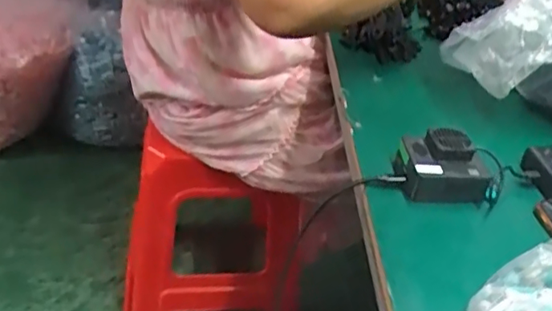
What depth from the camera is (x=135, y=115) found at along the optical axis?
1.48m

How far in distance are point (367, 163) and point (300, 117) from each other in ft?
0.41

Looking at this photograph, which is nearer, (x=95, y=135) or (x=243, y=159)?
(x=243, y=159)

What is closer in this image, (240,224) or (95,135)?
(240,224)

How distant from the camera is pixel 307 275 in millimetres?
1233

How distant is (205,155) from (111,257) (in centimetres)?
58.9

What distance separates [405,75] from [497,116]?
143 mm

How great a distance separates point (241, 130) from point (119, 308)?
0.65m

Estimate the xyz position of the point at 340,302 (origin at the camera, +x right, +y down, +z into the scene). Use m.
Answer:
(0.142, 0.323, 1.234)

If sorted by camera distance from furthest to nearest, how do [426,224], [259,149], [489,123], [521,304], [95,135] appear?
1. [95,135]
2. [259,149]
3. [489,123]
4. [426,224]
5. [521,304]

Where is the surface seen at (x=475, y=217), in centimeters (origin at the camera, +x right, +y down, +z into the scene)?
(19.4, 6.0, 54.7)

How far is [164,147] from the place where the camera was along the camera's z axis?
1.00 m

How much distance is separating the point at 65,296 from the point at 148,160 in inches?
19.73

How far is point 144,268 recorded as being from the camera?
1171 millimetres

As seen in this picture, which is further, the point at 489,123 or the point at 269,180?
the point at 269,180

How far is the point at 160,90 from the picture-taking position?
0.87 metres

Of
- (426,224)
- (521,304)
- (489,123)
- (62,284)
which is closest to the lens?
(521,304)

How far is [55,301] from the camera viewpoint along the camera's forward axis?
4.215 feet

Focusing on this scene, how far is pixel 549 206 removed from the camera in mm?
555

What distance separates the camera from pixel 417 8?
3.018 ft

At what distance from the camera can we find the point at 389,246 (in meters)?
0.50

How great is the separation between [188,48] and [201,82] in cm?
5.2

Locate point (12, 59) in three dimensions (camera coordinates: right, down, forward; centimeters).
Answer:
(-82.7, -30.1, 176.6)
